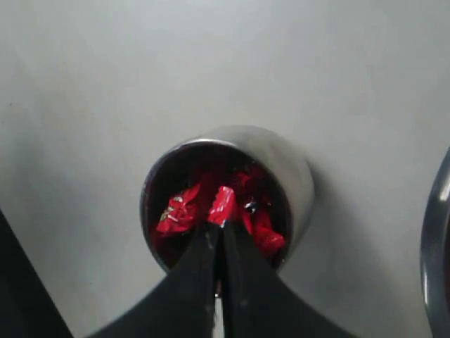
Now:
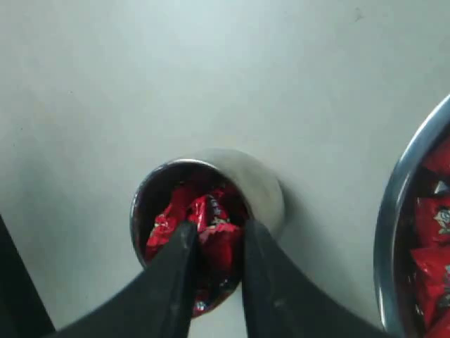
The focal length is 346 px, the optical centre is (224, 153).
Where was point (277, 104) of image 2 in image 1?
[303, 69]
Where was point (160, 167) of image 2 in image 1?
[175, 149]
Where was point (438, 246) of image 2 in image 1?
out of view
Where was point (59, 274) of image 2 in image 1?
[63, 261]
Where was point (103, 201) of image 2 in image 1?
[106, 183]
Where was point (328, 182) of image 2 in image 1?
[363, 158]
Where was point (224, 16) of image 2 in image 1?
out of view
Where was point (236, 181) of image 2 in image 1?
[269, 163]
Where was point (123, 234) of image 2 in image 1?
[130, 218]
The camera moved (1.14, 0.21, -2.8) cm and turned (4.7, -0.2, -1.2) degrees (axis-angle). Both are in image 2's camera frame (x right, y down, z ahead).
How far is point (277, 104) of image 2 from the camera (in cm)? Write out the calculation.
In image 1: (303, 69)
Lens distortion: small
With the camera's turn undone = (303, 69) rotated by (-4.7, 0.2, 1.2) degrees = (304, 100)
Parallax in x = 304 - 277 = 27 px
Pixels from centre = 304 - 224 = 80 px
Depth = (focal length · move right - pixels from centre · move ahead) / parallax = (346 · 1.14 - 80 · (-2.8)) / 27 = (394.44 - (-224)) / 27 = 618.44 / 27 = 22.9 cm
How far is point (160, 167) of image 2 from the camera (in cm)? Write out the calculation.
In image 1: (175, 149)
Lens distortion: small
With the camera's turn undone = (175, 149) rotated by (-4.7, 0.2, 1.2) degrees = (176, 176)
Parallax in x = 176 - 160 = 16 px
Pixels from centre = 176 - 224 = -48 px
Depth = (focal length · move right - pixels from centre · move ahead) / parallax = (346 · 1.14 - (-48) · (-2.8)) / 16 = (394.44 - 134.4) / 16 = 260.04 / 16 = 16.3 cm
